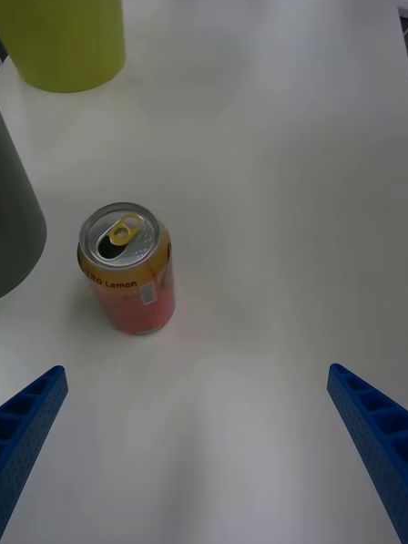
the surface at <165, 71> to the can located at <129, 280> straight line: 16.5 inches
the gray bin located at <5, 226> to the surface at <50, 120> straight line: 9.3 inches
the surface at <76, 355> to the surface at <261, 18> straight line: 24.2 inches
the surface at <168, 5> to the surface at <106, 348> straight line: 23.8 inches
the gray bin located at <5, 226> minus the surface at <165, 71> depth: -8.9 inches
